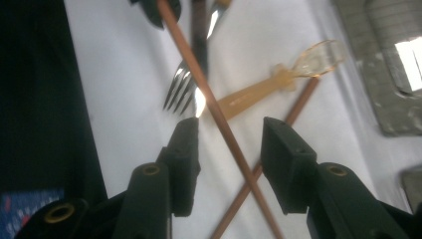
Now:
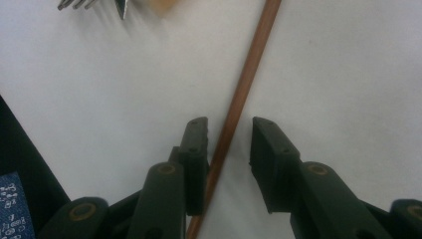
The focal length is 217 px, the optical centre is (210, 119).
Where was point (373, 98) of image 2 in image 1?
hidden
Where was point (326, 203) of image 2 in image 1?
on the gripper
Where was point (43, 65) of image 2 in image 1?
[129, 128]
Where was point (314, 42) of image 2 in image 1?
hidden
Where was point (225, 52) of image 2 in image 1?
[245, 155]
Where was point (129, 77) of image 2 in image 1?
hidden
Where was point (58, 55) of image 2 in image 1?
[142, 125]
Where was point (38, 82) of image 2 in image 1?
[122, 137]
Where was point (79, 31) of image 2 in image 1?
[161, 115]
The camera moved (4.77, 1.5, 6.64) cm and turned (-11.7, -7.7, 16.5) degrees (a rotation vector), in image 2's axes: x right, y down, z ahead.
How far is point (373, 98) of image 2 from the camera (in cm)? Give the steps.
Match in image 1: hidden, so can't triangulate
Estimated depth ~ 11.0 cm
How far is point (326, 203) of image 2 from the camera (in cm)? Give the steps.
Match in image 1: it moves with the camera, so can't triangulate
Estimated depth ~ 5.3 cm
